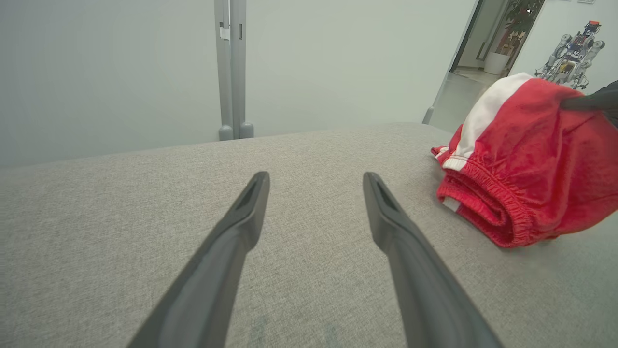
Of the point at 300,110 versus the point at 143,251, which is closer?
the point at 143,251

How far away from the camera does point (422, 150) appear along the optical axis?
0.406 meters

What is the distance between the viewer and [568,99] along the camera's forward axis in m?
0.210

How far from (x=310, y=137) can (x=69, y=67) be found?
48.8cm

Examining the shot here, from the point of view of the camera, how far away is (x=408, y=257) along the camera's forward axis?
72mm

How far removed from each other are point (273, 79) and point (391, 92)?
0.468 metres

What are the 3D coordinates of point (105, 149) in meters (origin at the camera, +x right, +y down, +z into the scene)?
(-0.484, -0.043, 0.543)

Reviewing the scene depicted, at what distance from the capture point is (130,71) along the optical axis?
489mm

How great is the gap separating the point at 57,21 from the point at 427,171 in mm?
671

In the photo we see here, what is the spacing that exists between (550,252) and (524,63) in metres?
3.429

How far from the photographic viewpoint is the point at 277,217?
0.741 feet

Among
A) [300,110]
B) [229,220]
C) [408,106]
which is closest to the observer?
[229,220]

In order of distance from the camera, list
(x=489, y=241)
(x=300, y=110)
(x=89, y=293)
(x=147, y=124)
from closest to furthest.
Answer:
1. (x=89, y=293)
2. (x=489, y=241)
3. (x=147, y=124)
4. (x=300, y=110)

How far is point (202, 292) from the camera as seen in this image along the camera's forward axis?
0.199 feet

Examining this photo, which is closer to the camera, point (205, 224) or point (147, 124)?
point (205, 224)

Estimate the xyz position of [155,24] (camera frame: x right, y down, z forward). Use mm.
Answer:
(-312, -291, 462)

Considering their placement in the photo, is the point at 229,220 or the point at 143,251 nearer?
the point at 229,220

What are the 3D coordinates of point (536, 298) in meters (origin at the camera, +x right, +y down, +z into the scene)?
(0.203, 0.117, 0.198)

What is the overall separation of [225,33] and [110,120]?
12.95 inches

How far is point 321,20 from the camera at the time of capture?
2.012 ft

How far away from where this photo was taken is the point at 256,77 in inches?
24.62

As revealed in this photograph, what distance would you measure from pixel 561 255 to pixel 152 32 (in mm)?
746

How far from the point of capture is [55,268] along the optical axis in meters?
0.154
